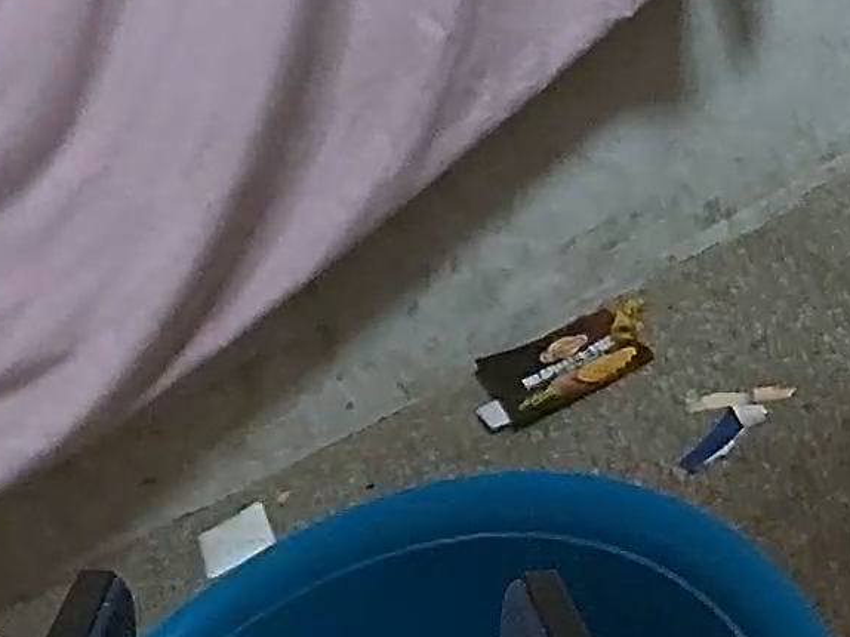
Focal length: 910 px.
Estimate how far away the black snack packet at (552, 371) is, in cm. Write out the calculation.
Real span ~ 22.1 cm
Edge pixels: (483, 402), (645, 331)
Span in pixels = sqrt((645 - 483)**2 + (402 - 331)**2) = 177 px
Distance from the camera = focal length * real span / span in pixels = 910 * 22.1 / 177 = 113.6 cm
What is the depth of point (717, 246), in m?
1.127
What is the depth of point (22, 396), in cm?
101.6
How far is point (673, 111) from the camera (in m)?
1.044
